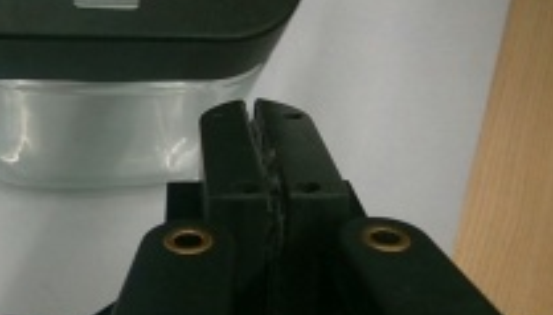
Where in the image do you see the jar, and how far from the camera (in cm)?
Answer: (91, 1), 9.4 cm
